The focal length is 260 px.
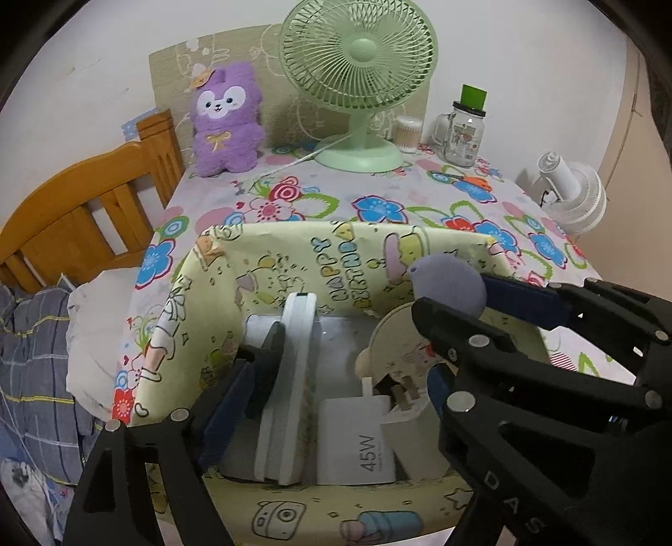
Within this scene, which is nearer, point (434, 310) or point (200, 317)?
point (434, 310)

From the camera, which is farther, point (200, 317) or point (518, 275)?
point (518, 275)

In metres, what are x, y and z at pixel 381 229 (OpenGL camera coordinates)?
(0.026, 0.038, -0.148)

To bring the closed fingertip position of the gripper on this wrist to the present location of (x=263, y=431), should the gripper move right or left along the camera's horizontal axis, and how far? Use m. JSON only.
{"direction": "left", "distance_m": 0.039}

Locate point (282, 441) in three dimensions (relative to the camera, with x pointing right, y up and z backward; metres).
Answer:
(-0.029, -0.076, -0.114)

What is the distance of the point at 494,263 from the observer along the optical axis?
0.146 metres

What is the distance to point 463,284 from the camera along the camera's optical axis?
0.382 feet

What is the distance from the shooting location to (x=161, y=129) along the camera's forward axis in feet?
1.073

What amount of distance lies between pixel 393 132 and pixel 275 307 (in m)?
0.487

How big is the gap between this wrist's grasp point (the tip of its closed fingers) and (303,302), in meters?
0.053

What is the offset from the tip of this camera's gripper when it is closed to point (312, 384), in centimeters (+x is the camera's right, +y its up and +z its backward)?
(-1.7, -2.5, -3.4)

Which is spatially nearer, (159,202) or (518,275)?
(518,275)

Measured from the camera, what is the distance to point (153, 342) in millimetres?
95

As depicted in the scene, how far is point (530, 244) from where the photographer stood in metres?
0.311

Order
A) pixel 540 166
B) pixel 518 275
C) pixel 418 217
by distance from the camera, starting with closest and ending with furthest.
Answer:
pixel 518 275, pixel 418 217, pixel 540 166

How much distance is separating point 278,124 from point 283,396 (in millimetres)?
521

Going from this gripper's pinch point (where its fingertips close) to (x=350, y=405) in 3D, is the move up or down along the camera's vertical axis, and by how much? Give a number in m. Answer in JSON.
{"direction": "down", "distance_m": 0.033}

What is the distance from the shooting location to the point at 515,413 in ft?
0.140

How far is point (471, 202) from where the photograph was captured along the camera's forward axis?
366mm

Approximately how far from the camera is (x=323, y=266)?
16.2cm

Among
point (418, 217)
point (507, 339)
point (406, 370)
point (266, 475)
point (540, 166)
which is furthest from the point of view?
point (540, 166)

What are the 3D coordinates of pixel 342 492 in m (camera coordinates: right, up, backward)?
(0.002, -0.091, -0.093)

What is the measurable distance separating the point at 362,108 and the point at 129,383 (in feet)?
1.435

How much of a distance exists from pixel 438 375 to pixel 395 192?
0.337 m

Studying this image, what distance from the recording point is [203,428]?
0.208 feet

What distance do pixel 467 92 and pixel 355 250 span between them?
47.8 centimetres

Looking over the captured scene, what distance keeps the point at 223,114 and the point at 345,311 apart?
0.389m
